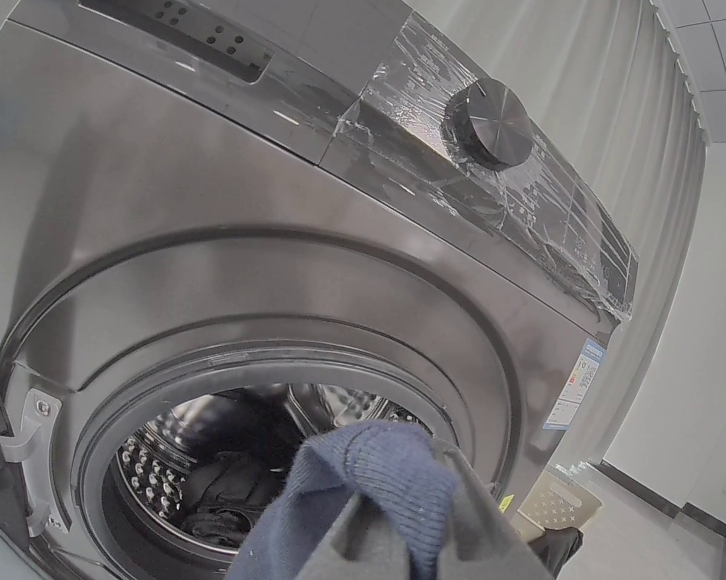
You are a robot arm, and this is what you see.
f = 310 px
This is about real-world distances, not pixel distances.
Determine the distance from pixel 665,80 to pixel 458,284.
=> Approx. 216 cm.
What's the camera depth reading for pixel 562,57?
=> Approx. 76 cm.
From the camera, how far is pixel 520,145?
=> Approx. 17 cm.
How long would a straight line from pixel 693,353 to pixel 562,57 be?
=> Approx. 200 cm.
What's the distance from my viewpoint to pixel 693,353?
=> Approx. 131 cm.
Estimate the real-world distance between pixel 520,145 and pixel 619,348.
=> Approx. 181 cm.
